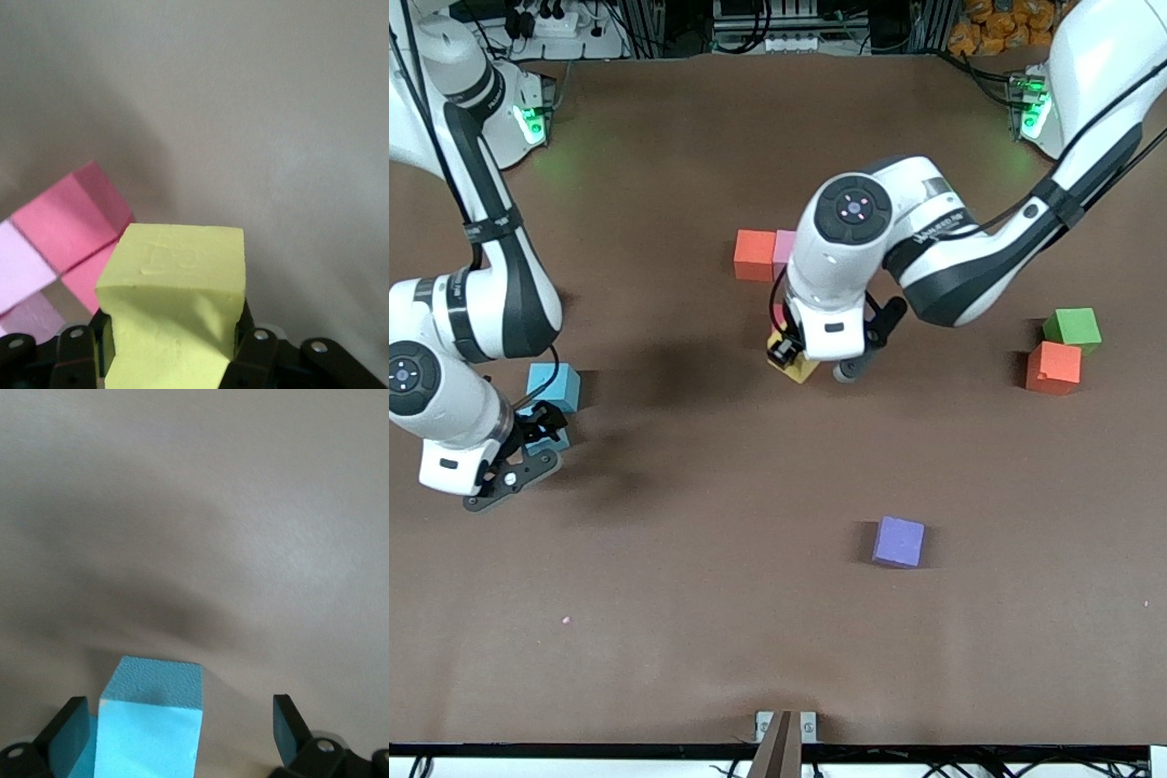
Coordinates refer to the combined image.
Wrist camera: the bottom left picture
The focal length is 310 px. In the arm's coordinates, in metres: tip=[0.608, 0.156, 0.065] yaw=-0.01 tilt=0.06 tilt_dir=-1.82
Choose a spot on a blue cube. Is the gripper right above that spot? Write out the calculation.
Blue cube: at (152, 720)
Going straight down, the gripper lands at: (187, 649)
Offset right in the image ~ -0.018 m
Offset up in the image ~ -0.021 m
Image right, in the arm's axes = (cos(yaw), sin(yaw)) = (cos(-0.01), sin(-0.01)) = (1.000, -0.010)
Image up, in the arm's axes = (-sin(yaw), cos(yaw)) = (0.010, 1.000)
Move = offset right * image right + offset up * image up = -0.018 * (1.000, -0.010) + (-0.021) * (0.010, 1.000) = (-0.018, -0.021) m
New position = tip + move = (0.608, 0.156) + (-0.018, -0.021) = (0.590, 0.135) m
Length of the move = sqrt((-0.018)**2 + (-0.021)**2) = 0.028 m
Lined up (within 0.02 m)? 0.028 >= 0.02, so no
